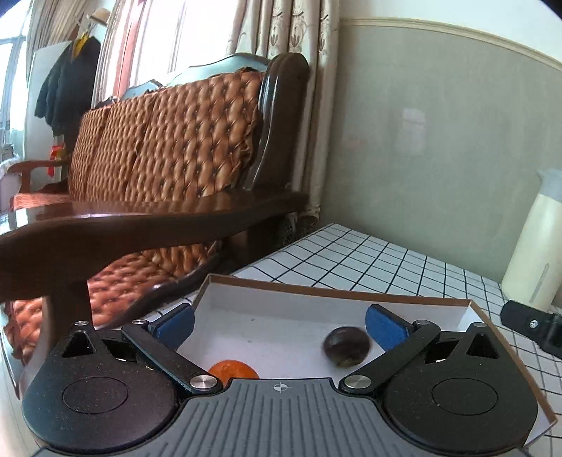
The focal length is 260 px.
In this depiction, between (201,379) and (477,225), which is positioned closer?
(201,379)

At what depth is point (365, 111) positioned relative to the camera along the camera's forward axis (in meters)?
0.548

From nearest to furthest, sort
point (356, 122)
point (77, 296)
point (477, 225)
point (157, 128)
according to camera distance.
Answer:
point (77, 296) → point (477, 225) → point (356, 122) → point (157, 128)

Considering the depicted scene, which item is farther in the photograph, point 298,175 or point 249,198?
point 298,175

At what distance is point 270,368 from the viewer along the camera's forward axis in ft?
0.709

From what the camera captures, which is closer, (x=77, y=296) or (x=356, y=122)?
(x=77, y=296)

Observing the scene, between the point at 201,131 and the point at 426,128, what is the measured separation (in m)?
0.526

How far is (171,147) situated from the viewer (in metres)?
0.635

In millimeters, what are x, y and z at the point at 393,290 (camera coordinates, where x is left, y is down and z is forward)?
(-175, 73, 371)

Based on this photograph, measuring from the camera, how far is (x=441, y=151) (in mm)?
474

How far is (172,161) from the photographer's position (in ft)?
2.050

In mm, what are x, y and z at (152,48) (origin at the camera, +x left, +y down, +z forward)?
(779, -1188, 1124)

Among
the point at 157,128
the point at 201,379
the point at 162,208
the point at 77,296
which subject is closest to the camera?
the point at 201,379

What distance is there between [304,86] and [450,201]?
433mm

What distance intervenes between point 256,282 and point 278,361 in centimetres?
8.4

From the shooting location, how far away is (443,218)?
507 millimetres

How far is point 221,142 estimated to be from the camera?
0.541 meters

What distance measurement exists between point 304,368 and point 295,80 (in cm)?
56.4

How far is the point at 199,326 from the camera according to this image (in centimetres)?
23.1

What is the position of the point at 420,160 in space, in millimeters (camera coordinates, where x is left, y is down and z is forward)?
(-317, -185, 508)

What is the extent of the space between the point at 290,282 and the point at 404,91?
502 mm

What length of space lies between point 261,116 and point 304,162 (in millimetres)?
167

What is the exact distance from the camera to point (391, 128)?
0.526 metres
